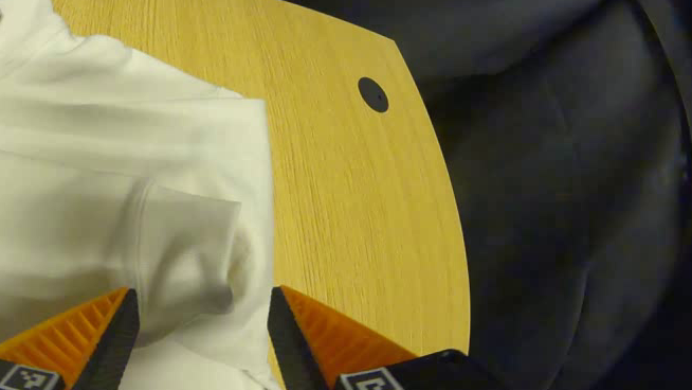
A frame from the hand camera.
Could you check which is nearer to the camera, the surface at (17, 377) or the surface at (134, 262)?

surface at (17, 377)

So how far away from us is the surface at (128, 259) in this picture? Give it in centimeters. Round it.

18

What is the Euclidean distance between the surface at (229, 11) and the surface at (303, 101)? Give it in centimeters. Round it.

14

camera to the surface at (78, 246) distance pls
Give it in centimeters. Round it.

16

In this photo, does the surface at (303, 101) lie less than 20 centimetres from the point the shot was taken from? Write 1 for yes and 0 for no.

0

What depth would a depth sensor at the camera report for the surface at (229, 11)? Give it in centimeters. Round it.

30

